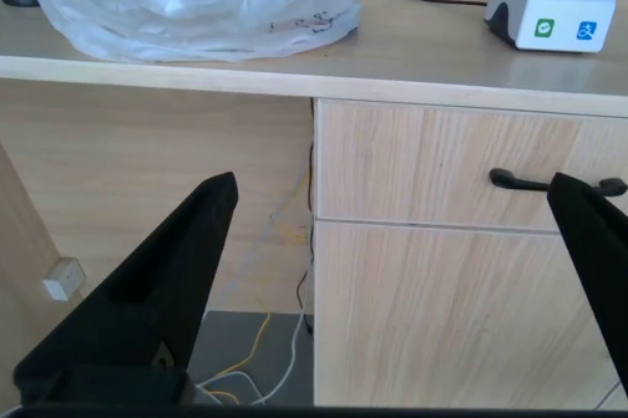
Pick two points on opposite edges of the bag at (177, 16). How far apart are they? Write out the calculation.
True size ≈ 26.9 cm
Opposite edges: (46, 16), (358, 16)
Size in pixels = 358 - 46 = 312 px
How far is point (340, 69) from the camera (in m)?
0.326
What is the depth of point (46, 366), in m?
0.065
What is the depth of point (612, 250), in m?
0.098
